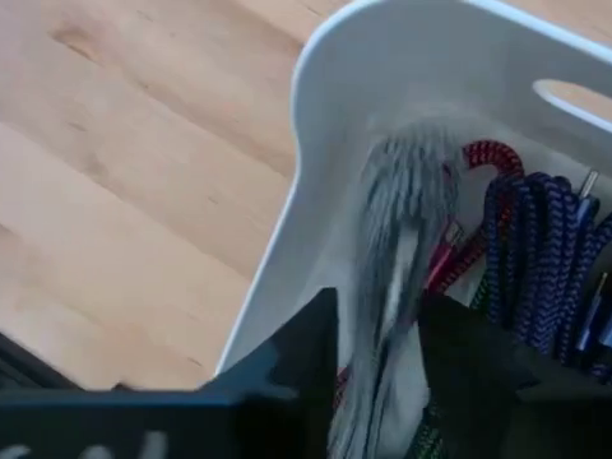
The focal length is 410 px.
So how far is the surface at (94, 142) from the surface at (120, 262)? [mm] 53
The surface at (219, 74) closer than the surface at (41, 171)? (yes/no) Yes
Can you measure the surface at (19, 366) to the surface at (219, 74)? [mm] 187
